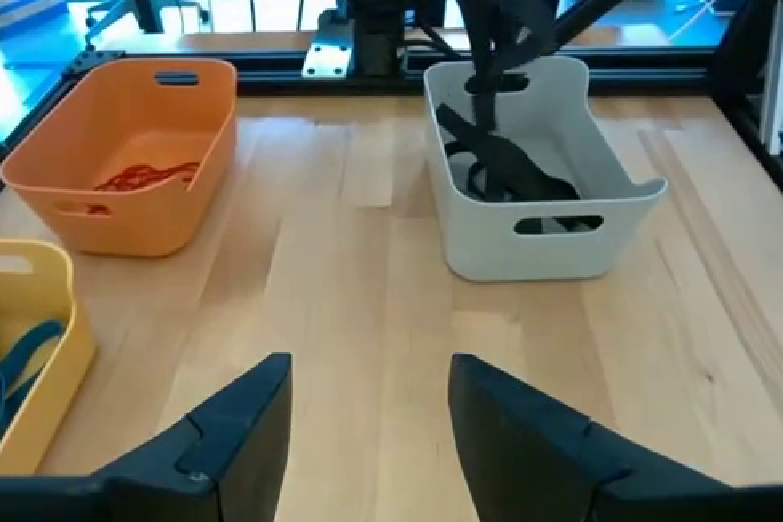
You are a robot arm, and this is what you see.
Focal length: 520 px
In the photo, the yellow basket at (10, 274) is found to the left of the gripper.
In the wrist camera image, the vertical offset of the pale grey basket at (543, 116) from the gripper's pointing line is 4.1 centimetres up.
The lateral shift required before the jaws line up with the pale grey basket at (543, 116) is 18.8 centimetres right.
